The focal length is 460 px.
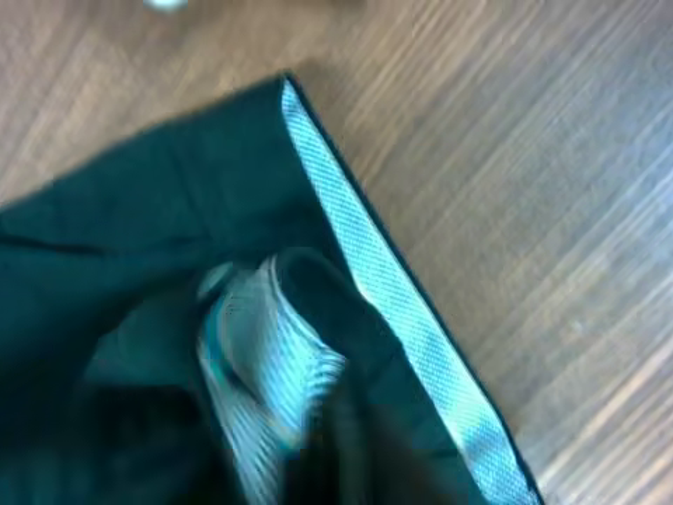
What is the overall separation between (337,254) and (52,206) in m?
0.136

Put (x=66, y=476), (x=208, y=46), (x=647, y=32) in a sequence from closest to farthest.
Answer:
(x=647, y=32), (x=208, y=46), (x=66, y=476)

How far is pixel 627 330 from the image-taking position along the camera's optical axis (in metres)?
0.168

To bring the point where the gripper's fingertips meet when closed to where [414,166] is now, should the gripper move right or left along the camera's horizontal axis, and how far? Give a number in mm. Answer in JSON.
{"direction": "right", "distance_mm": 34}

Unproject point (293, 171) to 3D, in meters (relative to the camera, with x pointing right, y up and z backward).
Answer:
(-0.017, 0.032, -0.182)

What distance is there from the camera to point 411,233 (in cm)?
18.0

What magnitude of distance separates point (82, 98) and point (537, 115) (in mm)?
195

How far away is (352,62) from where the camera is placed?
0.180 m

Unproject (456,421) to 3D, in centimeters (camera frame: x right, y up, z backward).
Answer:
(4.6, -6.5, -17.5)

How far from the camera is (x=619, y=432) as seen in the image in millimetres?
171

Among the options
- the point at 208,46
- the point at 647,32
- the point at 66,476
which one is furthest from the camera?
the point at 66,476

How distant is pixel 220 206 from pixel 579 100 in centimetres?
14.3

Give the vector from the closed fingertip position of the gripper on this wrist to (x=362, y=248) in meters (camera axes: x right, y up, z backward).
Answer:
(0.014, 0.036, -0.085)

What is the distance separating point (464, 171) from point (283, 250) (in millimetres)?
77

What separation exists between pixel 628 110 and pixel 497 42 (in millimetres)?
52

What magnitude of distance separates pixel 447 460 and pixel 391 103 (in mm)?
140

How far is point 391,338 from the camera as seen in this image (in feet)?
0.588

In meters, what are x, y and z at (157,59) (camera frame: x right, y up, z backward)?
(-0.078, 0.085, -0.195)

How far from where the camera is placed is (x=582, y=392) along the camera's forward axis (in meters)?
0.172

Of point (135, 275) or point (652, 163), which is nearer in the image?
point (652, 163)

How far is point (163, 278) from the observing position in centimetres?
20.0

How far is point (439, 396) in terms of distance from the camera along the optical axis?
0.579 feet

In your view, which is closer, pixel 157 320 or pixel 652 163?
pixel 652 163

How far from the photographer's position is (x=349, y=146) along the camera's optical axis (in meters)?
0.182

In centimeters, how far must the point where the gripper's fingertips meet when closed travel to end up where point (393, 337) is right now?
8.8

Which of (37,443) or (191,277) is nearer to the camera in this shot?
(191,277)

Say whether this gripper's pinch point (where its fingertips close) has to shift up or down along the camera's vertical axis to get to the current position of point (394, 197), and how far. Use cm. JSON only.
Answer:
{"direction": "up", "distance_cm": 5.6}
